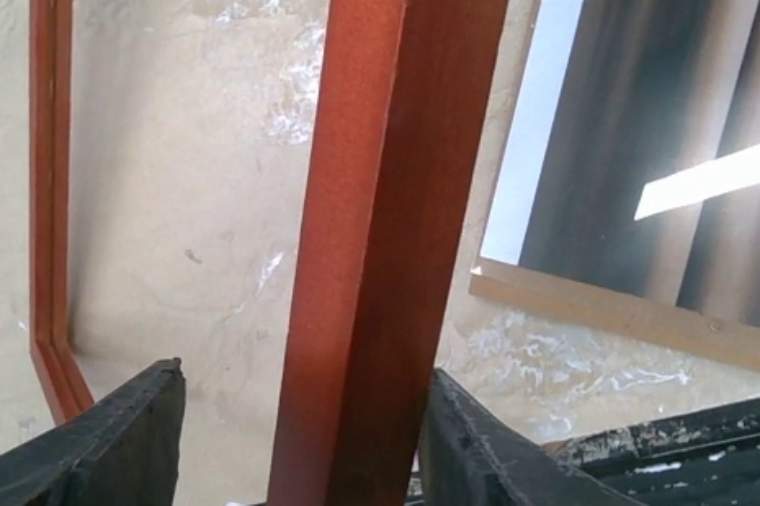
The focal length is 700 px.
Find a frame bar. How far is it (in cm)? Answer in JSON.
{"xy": [386, 195], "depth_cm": 11.0}
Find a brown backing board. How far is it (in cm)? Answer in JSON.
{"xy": [698, 333], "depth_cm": 27.2}
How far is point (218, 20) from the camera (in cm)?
37.2
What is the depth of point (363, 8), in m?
0.106
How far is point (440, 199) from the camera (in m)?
0.114
